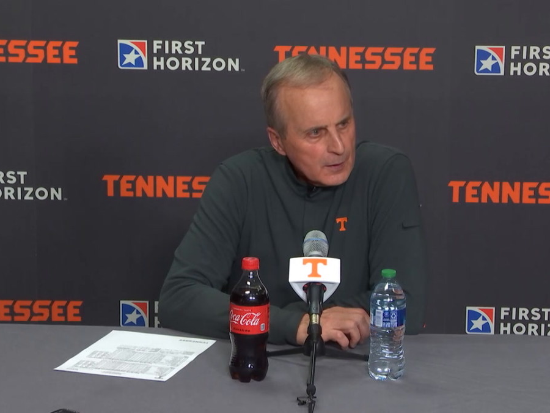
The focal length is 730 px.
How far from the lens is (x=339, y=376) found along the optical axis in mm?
1391

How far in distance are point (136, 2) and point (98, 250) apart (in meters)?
0.96

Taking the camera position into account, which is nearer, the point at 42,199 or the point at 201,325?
the point at 201,325

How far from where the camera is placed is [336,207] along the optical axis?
199cm

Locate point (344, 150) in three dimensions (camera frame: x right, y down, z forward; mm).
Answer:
(181, -146, 1875)

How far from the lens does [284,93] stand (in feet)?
6.26

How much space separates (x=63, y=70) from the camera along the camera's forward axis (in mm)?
2795

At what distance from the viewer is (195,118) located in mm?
2788

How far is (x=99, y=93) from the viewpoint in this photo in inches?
110

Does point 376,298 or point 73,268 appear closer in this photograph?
point 376,298

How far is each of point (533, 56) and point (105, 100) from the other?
1.62 m

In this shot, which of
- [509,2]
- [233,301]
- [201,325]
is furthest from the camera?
[509,2]

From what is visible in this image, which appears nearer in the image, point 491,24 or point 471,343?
point 471,343

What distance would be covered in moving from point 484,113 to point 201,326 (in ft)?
5.05

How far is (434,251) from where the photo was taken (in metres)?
2.78

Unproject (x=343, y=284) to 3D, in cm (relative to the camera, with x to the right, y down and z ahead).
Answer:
(19, 22, 200)

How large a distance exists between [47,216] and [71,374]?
61.3 inches

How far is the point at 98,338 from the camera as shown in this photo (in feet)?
5.38

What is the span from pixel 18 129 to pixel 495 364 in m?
2.08

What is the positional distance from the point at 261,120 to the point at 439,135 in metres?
0.68

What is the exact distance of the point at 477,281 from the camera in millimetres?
2792

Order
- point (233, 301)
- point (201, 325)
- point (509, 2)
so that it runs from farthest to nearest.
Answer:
point (509, 2)
point (201, 325)
point (233, 301)

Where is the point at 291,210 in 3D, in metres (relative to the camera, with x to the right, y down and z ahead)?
(0.05, 0.01, 2.00)
